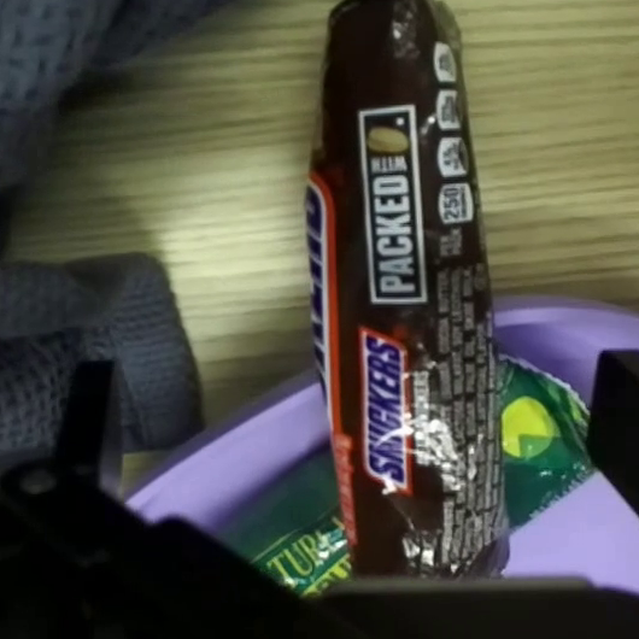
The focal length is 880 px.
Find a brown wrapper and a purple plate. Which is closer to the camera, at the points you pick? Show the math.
Brown wrapper: at (393, 203), depth ~ 18.0 cm
Purple plate: at (586, 538), depth ~ 24.6 cm
Comparison: 18.0 < 24.6
Closer: brown wrapper
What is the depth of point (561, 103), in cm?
20.2
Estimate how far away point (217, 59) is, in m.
0.204
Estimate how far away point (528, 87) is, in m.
0.201
